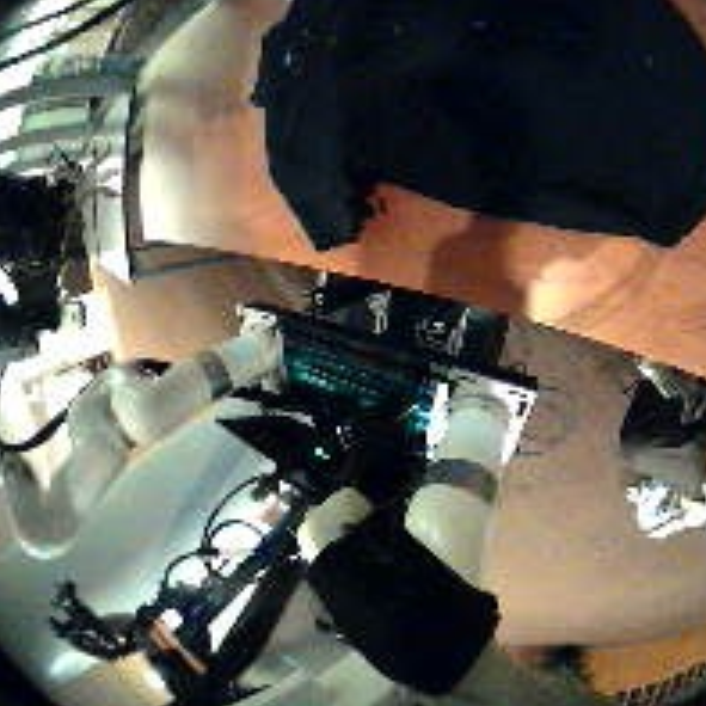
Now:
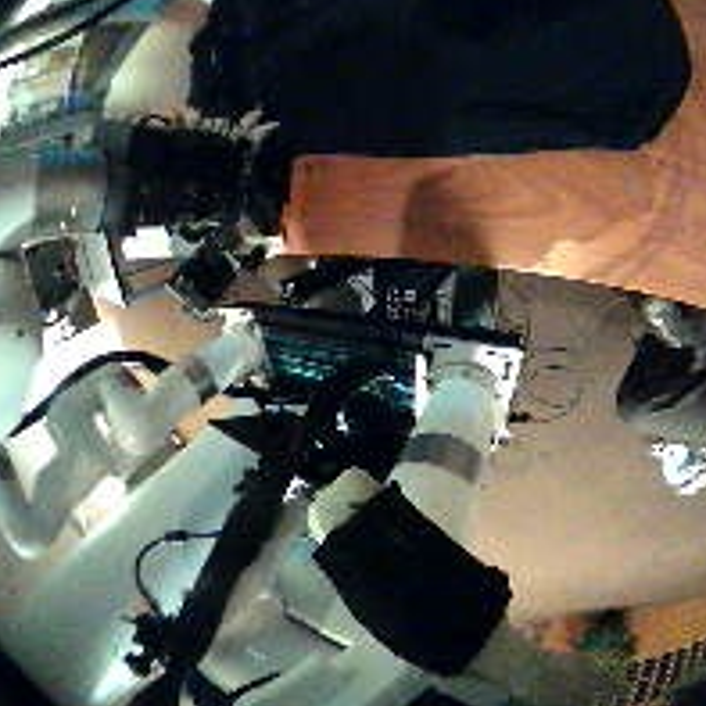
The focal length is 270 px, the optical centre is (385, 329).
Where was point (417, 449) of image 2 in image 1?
[445, 474]
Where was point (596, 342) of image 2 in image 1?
[588, 386]
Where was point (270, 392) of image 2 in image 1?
[282, 398]
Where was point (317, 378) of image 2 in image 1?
[331, 390]
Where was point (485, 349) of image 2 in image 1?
[507, 388]
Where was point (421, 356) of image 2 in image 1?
[444, 385]
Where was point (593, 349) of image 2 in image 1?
[584, 392]
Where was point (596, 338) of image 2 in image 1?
[589, 383]
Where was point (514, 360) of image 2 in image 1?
[530, 400]
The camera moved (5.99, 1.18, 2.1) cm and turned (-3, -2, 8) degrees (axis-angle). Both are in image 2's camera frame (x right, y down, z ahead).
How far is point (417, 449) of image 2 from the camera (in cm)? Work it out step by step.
In image 1: (445, 474)
Lens distortion: too large to triangulate
Estimated depth: about 25.6 cm
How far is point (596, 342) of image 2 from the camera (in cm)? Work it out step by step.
In image 1: (588, 386)
Lens distortion: too large to triangulate
Estimated depth: about 90.0 cm
